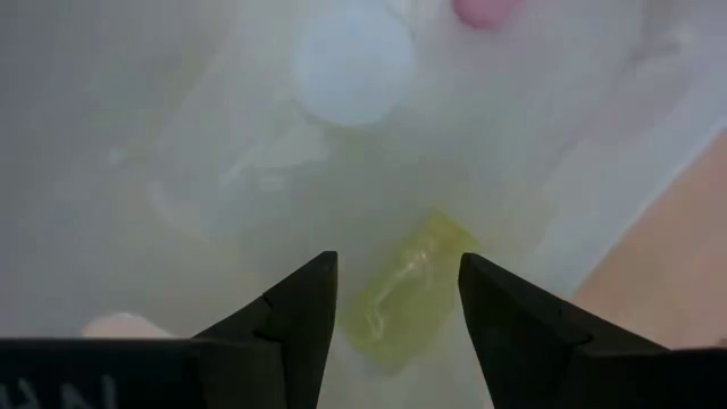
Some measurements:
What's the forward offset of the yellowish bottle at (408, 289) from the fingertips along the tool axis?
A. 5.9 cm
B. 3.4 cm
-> B. 3.4 cm
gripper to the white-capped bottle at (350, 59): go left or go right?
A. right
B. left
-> B. left
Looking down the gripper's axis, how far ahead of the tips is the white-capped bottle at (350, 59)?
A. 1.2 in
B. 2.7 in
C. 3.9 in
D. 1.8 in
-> D. 1.8 in
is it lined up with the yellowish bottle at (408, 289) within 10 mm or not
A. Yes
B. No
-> B. No
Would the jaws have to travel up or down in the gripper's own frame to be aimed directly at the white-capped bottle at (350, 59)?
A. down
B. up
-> B. up
